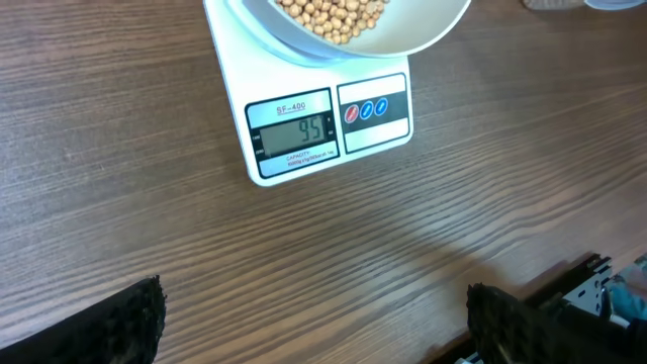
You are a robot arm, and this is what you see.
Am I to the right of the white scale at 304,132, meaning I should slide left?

Yes.

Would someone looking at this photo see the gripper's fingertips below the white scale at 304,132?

Yes.

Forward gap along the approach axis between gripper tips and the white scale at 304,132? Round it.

17 centimeters more.

